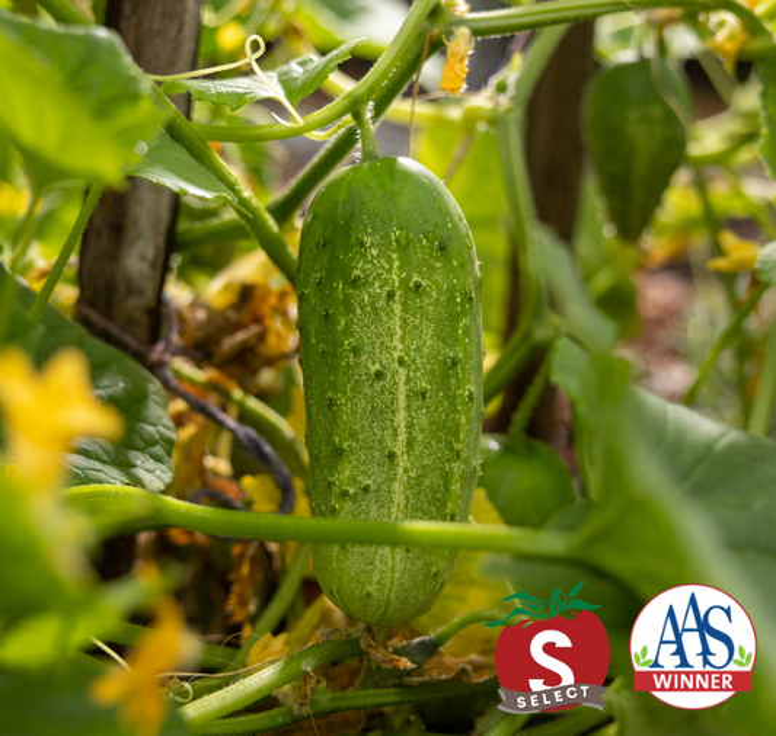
> More than 100 millimetres wide: is that true of the cucumber located at (x=390, y=377)?
a. Yes b. No
b
> How big is the cucumber located at (x=390, y=377) along its longest side?
a. 117 millimetres b. 212 millimetres
a
